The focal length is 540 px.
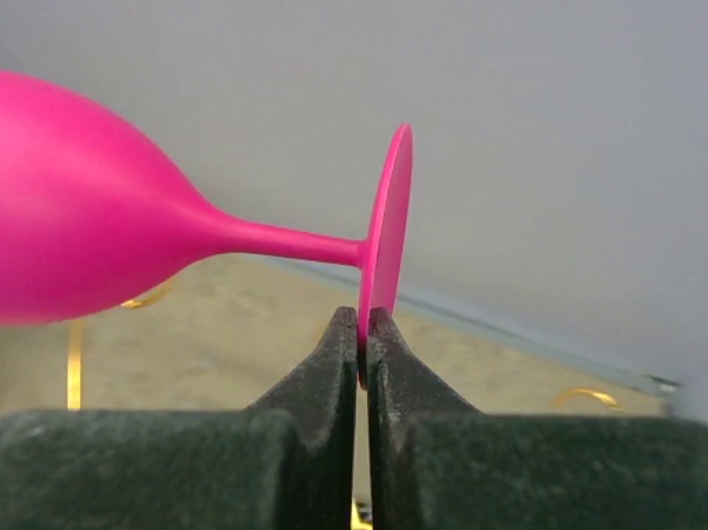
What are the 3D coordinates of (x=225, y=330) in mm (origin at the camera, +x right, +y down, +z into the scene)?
(-144, 74, 613)

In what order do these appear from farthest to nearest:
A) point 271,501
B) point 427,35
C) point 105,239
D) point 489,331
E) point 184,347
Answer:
point 489,331 → point 184,347 → point 427,35 → point 105,239 → point 271,501

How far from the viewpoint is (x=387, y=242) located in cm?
14.9

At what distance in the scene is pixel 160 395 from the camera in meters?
0.56

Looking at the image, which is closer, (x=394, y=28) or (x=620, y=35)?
(x=620, y=35)

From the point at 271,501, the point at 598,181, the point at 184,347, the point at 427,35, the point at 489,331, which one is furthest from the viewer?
the point at 489,331

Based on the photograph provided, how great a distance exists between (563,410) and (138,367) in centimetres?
48.6

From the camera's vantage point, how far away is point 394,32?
1.361 feet

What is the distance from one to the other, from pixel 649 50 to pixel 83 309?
1.302 feet

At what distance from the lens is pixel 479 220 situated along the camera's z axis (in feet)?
1.81

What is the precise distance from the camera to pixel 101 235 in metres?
0.14

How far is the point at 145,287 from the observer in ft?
0.54

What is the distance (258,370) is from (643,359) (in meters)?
0.48

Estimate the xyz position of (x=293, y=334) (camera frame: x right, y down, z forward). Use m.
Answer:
(-0.070, 0.080, 0.627)

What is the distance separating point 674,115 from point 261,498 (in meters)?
0.47

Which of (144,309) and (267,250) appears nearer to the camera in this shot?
(267,250)

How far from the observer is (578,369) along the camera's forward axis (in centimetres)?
67.5

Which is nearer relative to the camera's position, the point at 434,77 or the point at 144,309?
the point at 434,77

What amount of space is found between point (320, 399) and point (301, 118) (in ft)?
1.47

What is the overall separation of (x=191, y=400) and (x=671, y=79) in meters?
0.52

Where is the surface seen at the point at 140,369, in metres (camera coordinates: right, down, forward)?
(-0.225, 0.109, 0.572)

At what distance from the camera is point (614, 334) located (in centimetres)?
65.3

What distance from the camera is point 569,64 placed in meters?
0.40
